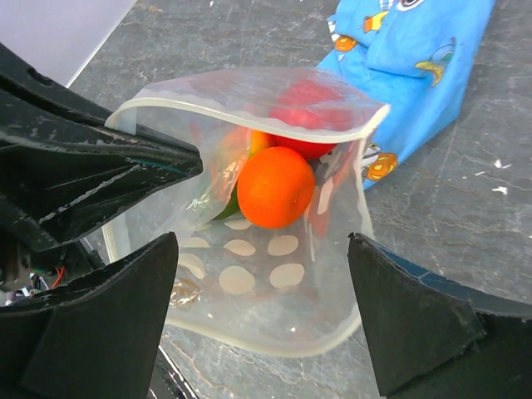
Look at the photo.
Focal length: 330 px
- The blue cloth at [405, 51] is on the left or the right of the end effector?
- right
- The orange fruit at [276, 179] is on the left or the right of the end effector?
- right
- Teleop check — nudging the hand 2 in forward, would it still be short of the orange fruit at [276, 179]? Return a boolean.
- true
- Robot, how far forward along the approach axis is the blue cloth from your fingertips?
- approx. 9.1 in
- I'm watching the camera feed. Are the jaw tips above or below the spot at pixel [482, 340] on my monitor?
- above
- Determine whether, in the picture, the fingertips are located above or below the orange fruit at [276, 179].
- below
